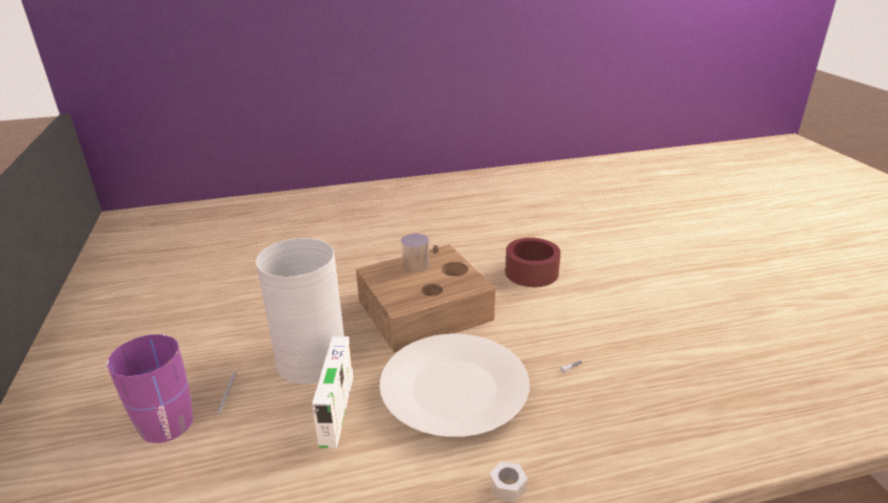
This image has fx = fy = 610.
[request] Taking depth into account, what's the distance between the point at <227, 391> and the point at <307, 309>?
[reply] Approximately 178 millimeters.
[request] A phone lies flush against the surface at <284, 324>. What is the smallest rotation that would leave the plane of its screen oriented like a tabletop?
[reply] Approximately 90 degrees.
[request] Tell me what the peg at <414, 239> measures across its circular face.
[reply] Approximately 47 millimeters.
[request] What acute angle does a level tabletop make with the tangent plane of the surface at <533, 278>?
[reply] Approximately 90 degrees.
